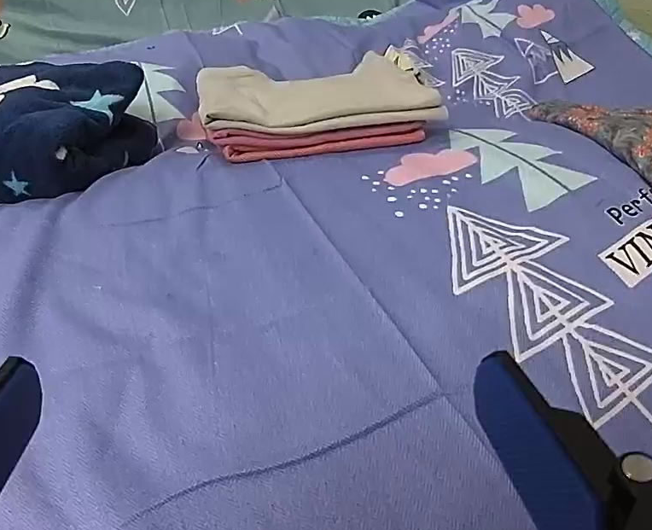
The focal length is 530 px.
**Question:** The spot at [486, 41] vs the spot at [231, 145]: how much deeper into the scene is the first (cm)? Digits only.
**Answer:** 31.2

**Question:** I'm wondering how far the spot at [574, 72] is from the spot at [399, 142]. In cm, please. Digits only.
**Answer:** 45.6

**Question:** Looking at this photo, what's the depth of the spot at [399, 142] (cm)? Digits only.
**Answer:** 47.4

**Question:** Depth of the spot at [200, 431] from the viewer (cm)? Digits only.
**Answer:** 24.4

**Question:** Between the spot at [310, 340] and the spot at [574, 72], which is further from where the shot was taken?
**Answer:** spot at [574, 72]

**Question:** What's the 3D distance the spot at [340, 260] to the spot at [486, 41] (cm)? Digits only.
**Answer:** 59.2

**Question:** For this image, is the spot at [340, 260] less than 50 centimetres away from the camera?
**Answer:** yep

